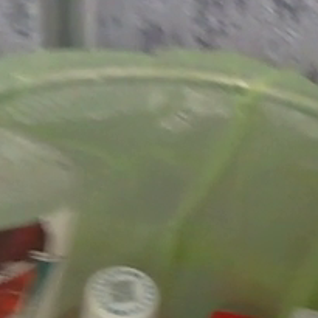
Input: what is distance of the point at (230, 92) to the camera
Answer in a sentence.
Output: Seen from the camera, the point at (230, 92) lies at a depth of 21.2 cm.
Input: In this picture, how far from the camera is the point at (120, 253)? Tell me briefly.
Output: The point at (120, 253) is at a depth of 26.6 cm.
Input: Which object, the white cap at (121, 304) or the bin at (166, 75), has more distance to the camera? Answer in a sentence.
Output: Of the two, the white cap at (121, 304) and the bin at (166, 75), the farther is the white cap.
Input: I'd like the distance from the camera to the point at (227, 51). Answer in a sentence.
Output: Looking through the camera, the point at (227, 51) is about 33.0 cm away.
